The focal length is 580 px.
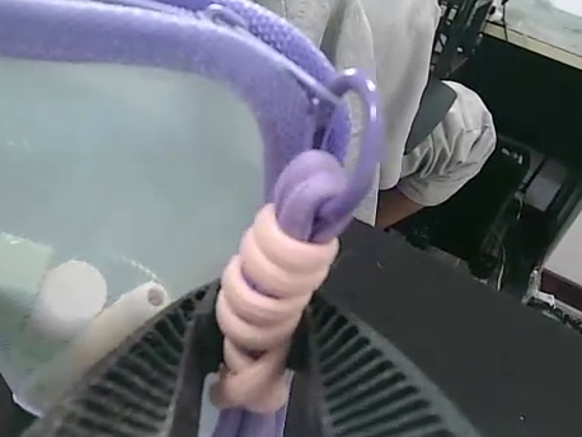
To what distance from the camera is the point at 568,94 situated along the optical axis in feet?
5.173

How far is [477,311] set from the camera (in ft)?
1.219

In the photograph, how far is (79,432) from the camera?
0.087 meters

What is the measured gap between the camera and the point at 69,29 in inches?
3.93

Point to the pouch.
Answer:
(80, 153)

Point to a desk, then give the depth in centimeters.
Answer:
[581,56], 139.2 centimeters

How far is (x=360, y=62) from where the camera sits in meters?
0.498

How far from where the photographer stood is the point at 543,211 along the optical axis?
6.016ft

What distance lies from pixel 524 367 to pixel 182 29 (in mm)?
314

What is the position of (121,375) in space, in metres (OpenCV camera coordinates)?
(-0.029, 0.027, 0.098)

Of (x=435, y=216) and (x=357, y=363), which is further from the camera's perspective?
(x=435, y=216)

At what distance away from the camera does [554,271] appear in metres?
1.711

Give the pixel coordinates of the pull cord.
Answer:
(267, 281)

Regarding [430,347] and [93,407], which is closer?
[93,407]

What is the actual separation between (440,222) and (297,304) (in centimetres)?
173.4

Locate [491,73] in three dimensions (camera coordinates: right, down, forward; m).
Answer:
(0.573, -0.417, 1.641)

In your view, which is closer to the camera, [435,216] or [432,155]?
[432,155]

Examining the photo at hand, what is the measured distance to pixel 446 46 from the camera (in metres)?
1.209
